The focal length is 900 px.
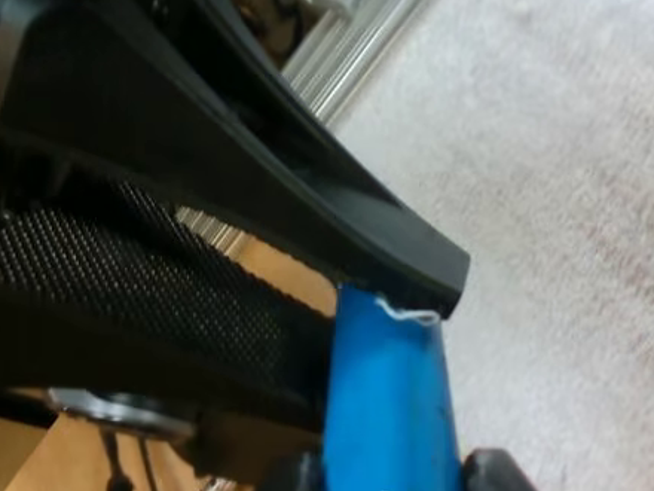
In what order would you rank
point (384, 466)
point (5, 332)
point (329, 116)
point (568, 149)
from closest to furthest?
1. point (384, 466)
2. point (5, 332)
3. point (568, 149)
4. point (329, 116)

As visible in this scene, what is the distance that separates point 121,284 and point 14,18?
48 mm

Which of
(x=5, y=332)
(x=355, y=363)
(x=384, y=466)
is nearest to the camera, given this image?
(x=384, y=466)

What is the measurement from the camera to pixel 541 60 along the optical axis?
20.61 inches

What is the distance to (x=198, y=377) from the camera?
0.151 meters

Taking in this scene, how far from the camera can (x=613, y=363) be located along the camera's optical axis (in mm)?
424

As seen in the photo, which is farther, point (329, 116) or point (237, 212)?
point (329, 116)

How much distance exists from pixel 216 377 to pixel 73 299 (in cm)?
2.6

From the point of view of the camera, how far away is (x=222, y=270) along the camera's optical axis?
16.9 cm

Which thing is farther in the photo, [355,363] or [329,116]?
[329,116]

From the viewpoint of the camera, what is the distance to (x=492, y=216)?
51.1cm

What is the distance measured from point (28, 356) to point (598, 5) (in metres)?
0.436

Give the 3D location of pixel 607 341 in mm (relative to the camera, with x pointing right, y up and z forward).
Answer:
(133, -46, 430)

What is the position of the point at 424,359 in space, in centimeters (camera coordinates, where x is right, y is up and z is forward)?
(1.3, -1.6, 12.5)

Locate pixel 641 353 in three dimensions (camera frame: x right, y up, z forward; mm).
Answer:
(144, -50, 414)

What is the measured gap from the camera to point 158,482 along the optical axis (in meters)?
0.653

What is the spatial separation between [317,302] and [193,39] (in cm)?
45.0

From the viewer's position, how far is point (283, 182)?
0.448 ft

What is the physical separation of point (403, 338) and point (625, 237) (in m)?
0.341

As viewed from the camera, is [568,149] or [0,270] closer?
[0,270]

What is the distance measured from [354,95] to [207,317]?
0.505 metres

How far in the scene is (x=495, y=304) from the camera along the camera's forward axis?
1.601ft

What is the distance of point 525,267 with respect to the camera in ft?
1.581
